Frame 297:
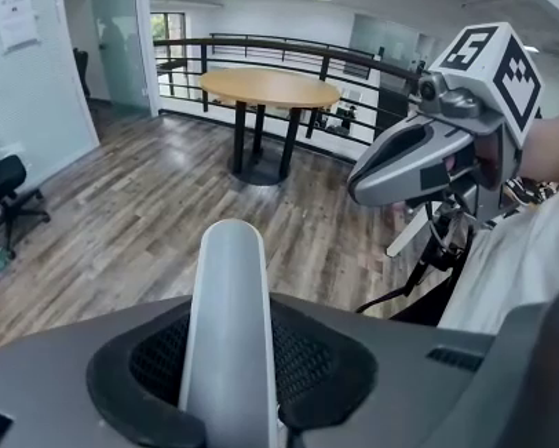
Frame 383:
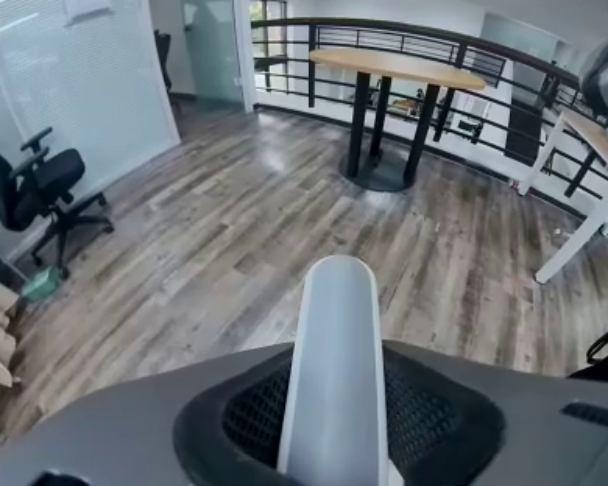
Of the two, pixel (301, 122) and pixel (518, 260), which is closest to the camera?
pixel (518, 260)
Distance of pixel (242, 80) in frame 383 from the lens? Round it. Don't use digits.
seven feet
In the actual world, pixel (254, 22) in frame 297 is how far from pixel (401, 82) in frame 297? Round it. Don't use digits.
seventeen feet
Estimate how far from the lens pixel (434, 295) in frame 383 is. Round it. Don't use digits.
three feet
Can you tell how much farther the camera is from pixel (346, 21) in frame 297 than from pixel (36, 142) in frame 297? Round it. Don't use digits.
twelve feet
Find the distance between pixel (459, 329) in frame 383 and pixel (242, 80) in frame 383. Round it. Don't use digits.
nine feet
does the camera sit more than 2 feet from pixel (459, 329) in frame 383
yep
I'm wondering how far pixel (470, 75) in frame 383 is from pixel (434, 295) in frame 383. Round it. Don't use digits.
four feet
